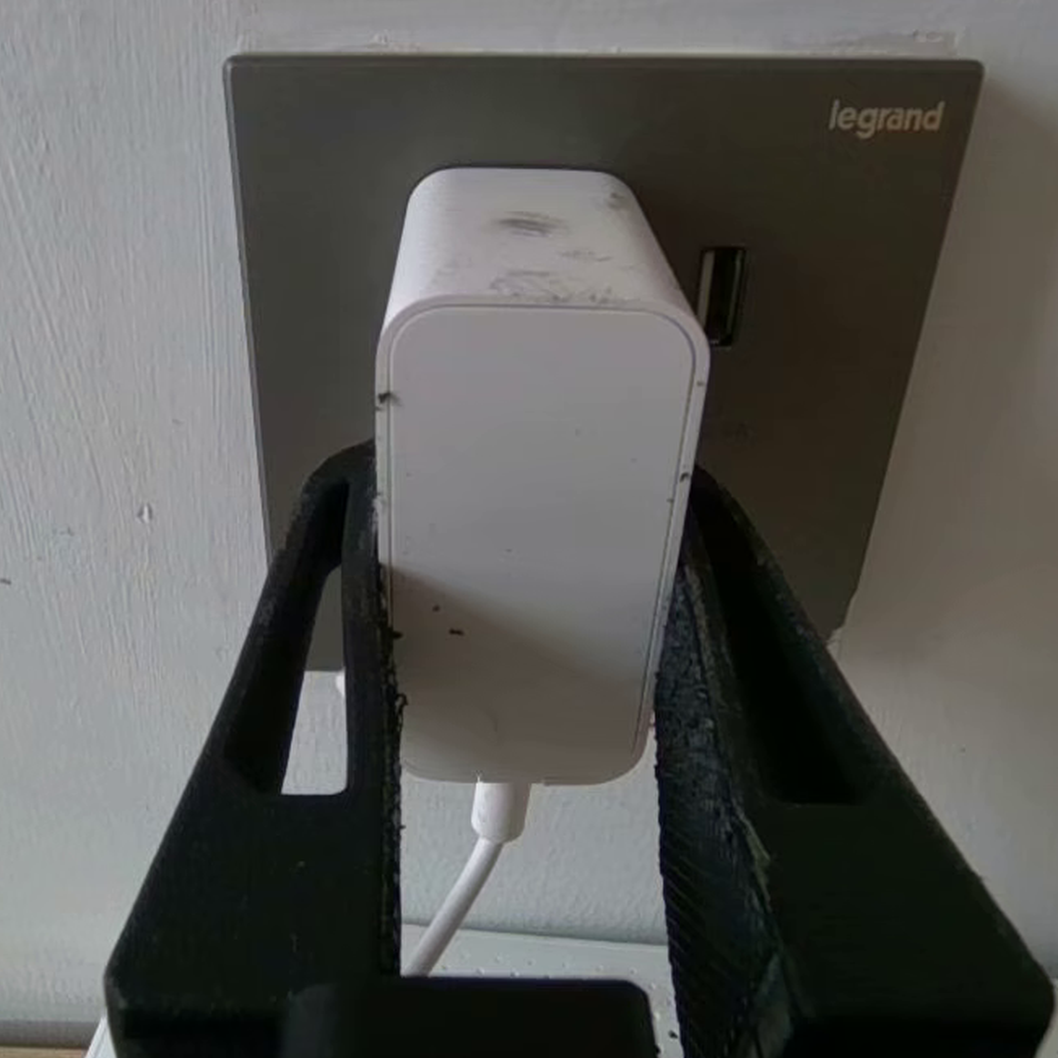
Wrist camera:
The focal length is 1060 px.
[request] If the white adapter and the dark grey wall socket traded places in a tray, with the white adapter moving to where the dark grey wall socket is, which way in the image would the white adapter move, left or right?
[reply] Right.
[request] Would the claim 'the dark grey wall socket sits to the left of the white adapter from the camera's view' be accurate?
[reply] No.
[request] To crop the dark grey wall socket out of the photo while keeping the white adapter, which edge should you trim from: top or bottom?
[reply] Top.
